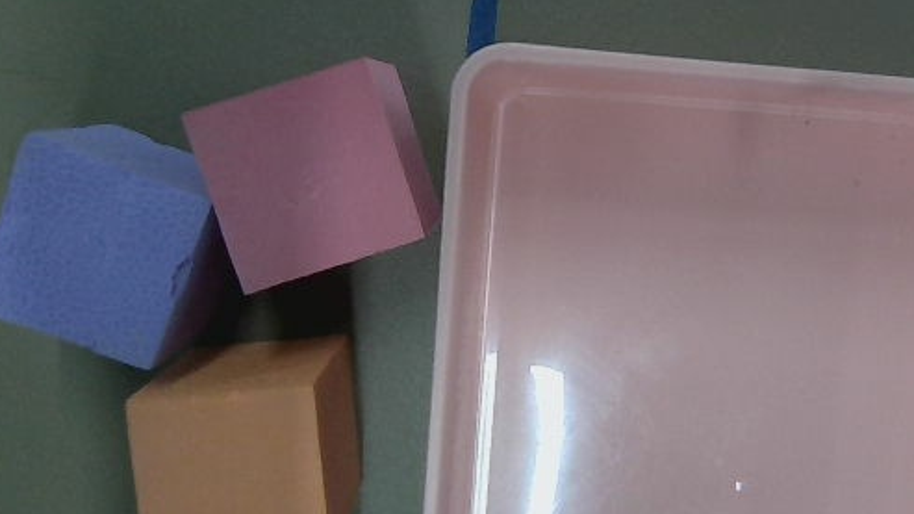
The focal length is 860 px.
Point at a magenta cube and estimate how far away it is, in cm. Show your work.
Position in the image: (314, 169)
Edge pixels: (286, 83), (342, 261)
Apparent size = √((342 − 286)² + (261 − 83)²) = 187 px
Actual size ≈ 5.7 cm
Depth = focal length × actual size ÷ apparent size = 860 × 5.7 ÷ 187 = 26.2 cm
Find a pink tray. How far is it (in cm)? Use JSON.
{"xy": [805, 360], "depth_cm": 34.4}
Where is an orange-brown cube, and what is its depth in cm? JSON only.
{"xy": [243, 429], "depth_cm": 27.6}
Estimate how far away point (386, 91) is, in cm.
27.9
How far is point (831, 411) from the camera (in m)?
0.347
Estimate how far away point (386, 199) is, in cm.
26.7
